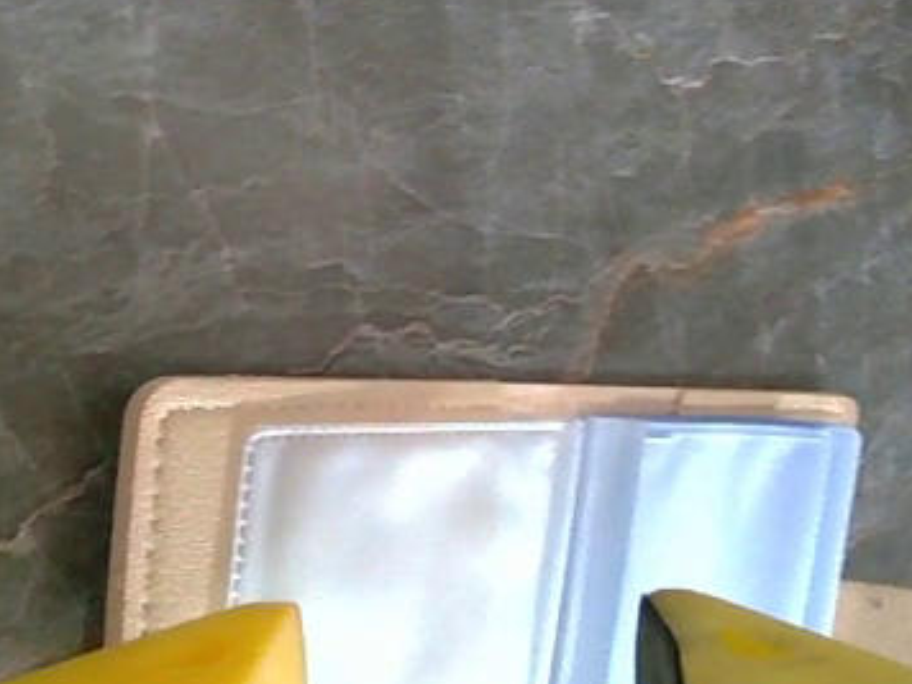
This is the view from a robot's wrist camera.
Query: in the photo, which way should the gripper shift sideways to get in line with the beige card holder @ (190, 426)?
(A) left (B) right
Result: (A)
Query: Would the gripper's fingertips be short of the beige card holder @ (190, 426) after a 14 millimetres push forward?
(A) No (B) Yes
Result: (B)
